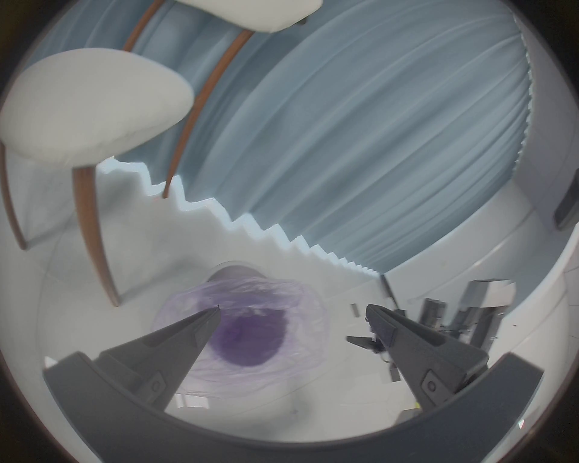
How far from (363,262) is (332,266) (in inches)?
22.53

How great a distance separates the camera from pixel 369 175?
63.0 cm

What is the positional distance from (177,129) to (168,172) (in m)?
0.16

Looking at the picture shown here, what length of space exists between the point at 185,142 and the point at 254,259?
21.30 inches

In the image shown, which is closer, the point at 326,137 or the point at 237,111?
the point at 237,111

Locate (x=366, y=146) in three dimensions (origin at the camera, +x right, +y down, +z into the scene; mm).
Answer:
(326, -361, 571)

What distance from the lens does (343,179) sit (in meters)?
0.67

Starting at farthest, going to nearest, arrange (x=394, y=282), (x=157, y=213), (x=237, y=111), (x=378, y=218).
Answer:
(x=394, y=282) > (x=378, y=218) > (x=157, y=213) > (x=237, y=111)

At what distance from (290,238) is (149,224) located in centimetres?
66.4

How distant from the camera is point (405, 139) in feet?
1.70

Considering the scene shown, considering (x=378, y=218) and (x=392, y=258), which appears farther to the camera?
(x=392, y=258)

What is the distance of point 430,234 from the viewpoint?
1.32 meters

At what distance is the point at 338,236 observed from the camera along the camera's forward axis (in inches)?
41.33

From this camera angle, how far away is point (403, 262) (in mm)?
1857

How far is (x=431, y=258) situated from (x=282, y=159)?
2.27 metres

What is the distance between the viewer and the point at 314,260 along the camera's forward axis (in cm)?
104.9

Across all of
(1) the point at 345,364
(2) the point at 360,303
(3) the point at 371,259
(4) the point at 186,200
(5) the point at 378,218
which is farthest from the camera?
(3) the point at 371,259

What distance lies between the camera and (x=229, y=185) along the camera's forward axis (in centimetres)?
58.6

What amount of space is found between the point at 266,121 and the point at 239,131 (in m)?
0.10

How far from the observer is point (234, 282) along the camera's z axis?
0.24 m

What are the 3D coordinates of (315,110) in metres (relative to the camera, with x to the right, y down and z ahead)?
(0.079, -0.366, 0.393)

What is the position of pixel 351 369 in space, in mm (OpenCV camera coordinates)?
(357, 786, 681)

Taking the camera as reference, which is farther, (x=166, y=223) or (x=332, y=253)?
(x=332, y=253)
